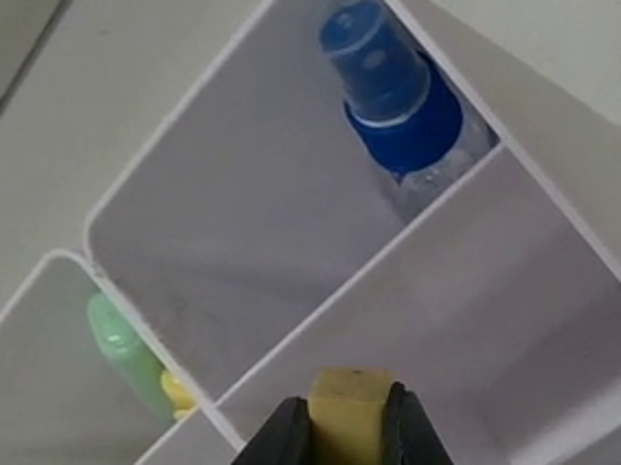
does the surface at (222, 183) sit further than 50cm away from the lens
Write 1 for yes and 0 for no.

0

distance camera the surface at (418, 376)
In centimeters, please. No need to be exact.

About 24cm from the camera.

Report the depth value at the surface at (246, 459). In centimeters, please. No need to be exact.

11cm from the camera.

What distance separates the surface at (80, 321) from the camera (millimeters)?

Approximately 238mm.

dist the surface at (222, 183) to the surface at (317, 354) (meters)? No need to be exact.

The distance is about 0.05m.

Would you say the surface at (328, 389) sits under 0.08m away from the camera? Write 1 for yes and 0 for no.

0

